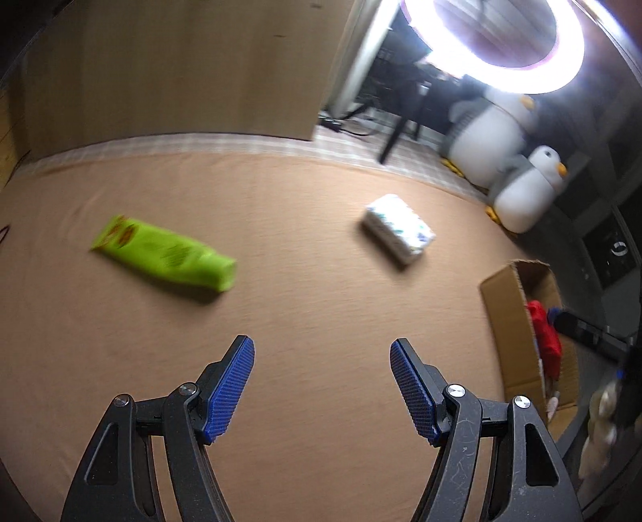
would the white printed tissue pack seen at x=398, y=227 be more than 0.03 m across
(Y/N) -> Y
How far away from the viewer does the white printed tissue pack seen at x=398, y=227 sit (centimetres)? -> I'd say 24.9 cm.
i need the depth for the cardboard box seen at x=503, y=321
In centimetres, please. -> Approximately 24.5 cm.
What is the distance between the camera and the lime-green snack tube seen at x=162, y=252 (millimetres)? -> It's roughly 177 mm from the lens.
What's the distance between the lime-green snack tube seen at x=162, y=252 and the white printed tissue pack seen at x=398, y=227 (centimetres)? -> Around 22.9 cm, point to point.
